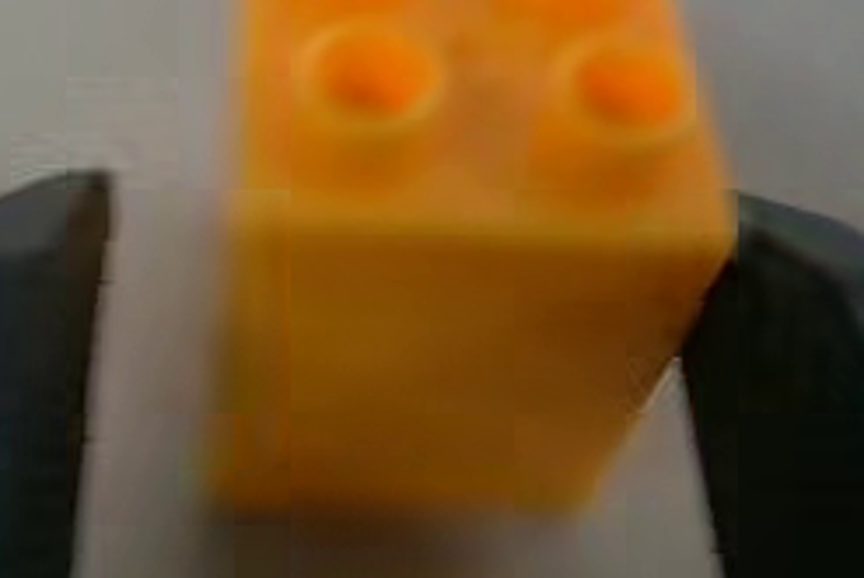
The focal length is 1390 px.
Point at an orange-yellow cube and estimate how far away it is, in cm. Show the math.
Pixel: (480, 204)
Endpoints: (235, 183), (731, 210)
Size in pixels = sqrt((731 - 235)**2 + (210 - 183)**2) = 497 px
True size ~ 3.0 cm
Depth = focal length * true size / size in pixels = 1390 * 3.0 / 497 = 8.4 cm
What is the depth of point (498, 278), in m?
0.08
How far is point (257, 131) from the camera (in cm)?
8.6
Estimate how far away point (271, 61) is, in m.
0.09
